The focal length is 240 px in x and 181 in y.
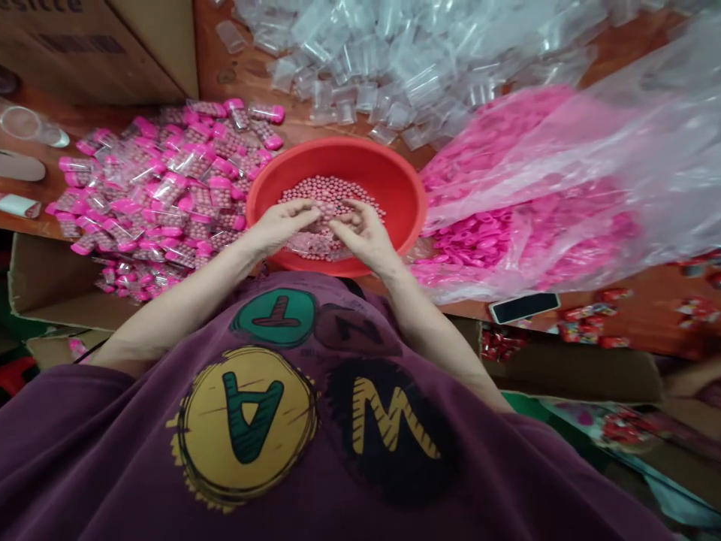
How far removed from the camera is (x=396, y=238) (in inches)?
20.40

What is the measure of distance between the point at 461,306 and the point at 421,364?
512 millimetres

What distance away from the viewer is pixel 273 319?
7.63 inches

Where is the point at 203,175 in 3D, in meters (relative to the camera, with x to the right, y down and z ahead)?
(-0.277, -0.229, 0.366)

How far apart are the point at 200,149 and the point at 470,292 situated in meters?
0.674

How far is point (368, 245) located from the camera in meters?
0.337

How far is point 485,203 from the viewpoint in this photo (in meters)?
0.495

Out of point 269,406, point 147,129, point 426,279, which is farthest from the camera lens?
point 426,279

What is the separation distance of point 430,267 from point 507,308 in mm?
2097

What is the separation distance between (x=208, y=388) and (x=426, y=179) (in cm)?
55.8

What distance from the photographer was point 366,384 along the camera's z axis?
171 mm

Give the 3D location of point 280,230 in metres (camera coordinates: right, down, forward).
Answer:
(-0.100, -0.068, 0.287)

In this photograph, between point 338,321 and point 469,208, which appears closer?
point 338,321

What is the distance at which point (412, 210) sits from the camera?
488mm

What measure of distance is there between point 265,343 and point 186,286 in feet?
0.537

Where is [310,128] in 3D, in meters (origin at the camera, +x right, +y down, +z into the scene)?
(-0.102, -0.393, 0.476)

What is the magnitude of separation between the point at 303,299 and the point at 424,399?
13.9 centimetres

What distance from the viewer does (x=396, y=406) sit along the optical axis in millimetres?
172

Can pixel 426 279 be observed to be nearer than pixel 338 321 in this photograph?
No

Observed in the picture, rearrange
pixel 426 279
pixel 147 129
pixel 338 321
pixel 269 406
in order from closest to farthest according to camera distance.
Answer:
pixel 269 406 < pixel 338 321 < pixel 147 129 < pixel 426 279

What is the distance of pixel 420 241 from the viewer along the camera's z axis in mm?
621

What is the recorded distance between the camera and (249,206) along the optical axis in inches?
15.22

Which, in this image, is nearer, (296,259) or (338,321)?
(338,321)
